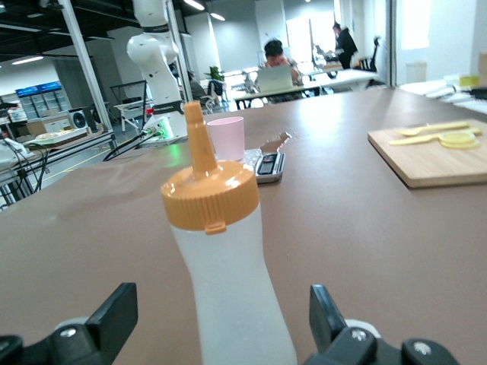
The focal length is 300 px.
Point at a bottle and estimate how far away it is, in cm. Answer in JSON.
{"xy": [211, 204], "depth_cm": 14.0}
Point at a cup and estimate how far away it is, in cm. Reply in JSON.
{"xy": [225, 131], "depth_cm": 58.5}
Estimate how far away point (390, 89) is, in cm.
151.2
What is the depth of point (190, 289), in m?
0.318
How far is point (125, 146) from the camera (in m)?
1.207
